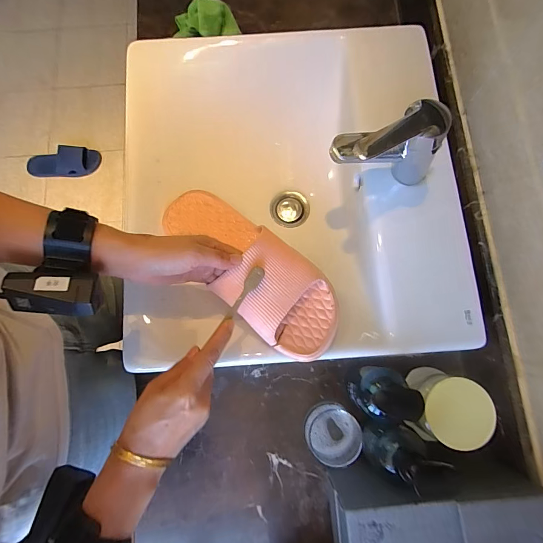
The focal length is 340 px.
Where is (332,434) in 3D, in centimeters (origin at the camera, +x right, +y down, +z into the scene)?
(8.7, 23.1, 48.5)

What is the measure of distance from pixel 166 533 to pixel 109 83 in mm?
1503

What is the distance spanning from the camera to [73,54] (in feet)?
4.493

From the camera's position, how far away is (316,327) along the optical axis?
392mm

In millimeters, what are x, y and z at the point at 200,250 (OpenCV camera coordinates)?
(-69, -20, 329)

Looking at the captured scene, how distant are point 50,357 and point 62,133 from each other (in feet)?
4.286

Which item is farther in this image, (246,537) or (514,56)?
(246,537)

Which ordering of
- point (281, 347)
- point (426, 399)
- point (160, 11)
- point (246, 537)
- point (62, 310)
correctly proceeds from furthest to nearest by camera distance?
point (160, 11) → point (246, 537) → point (426, 399) → point (281, 347) → point (62, 310)

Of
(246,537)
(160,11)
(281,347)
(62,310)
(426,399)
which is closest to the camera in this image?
(62,310)

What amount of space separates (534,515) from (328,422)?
23.8 cm

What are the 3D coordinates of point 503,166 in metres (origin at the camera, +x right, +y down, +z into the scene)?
(0.297, -0.134, 0.437)

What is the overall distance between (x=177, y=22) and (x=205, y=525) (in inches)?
32.67

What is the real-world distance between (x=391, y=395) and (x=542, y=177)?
290mm

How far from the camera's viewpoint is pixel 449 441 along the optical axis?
1.329 feet

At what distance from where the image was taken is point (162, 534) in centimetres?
47.5

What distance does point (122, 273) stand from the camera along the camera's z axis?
1.054 feet

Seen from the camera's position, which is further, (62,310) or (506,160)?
(506,160)

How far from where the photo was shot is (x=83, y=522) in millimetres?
264

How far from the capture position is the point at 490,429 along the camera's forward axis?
0.401m

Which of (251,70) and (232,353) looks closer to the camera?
(232,353)

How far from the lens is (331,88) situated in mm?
532

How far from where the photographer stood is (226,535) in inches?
18.79

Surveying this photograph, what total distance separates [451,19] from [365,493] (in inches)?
27.26
